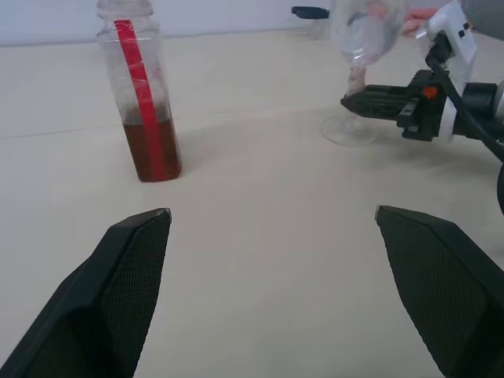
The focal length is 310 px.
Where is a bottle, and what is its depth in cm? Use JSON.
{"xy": [128, 39], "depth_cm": 21.5}
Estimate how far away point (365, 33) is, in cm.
27.2
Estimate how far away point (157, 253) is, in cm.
8.7
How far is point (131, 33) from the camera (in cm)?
21.6
